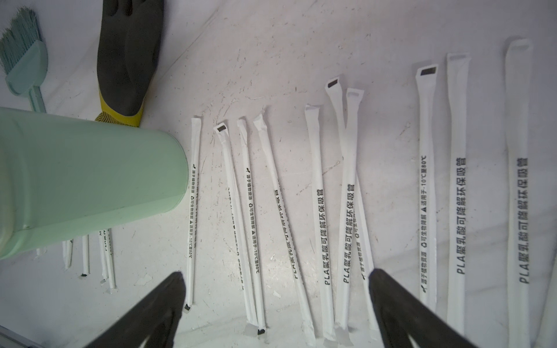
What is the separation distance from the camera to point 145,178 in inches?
7.81

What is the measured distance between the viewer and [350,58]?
7.34 inches

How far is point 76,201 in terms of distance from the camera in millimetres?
147

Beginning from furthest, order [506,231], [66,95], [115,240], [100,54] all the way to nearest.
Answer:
1. [66,95]
2. [115,240]
3. [100,54]
4. [506,231]

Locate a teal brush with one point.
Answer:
(25, 62)

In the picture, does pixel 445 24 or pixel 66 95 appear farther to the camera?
pixel 66 95

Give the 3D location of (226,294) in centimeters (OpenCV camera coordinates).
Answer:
(-5.9, 14.2, 24.0)

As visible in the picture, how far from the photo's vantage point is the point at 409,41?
0.171 m

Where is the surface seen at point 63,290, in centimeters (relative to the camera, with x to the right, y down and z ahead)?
(-37.9, 20.1, 34.9)

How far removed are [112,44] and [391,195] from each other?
375mm

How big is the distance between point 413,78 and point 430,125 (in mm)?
41

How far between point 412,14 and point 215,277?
32.5 centimetres

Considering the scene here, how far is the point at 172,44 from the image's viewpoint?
25.1cm

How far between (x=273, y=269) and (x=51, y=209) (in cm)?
19.2

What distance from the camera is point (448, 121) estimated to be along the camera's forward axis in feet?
0.537

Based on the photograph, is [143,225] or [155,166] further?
[143,225]

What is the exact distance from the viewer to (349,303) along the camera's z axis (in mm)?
194

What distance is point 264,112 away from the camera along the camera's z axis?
0.705 feet
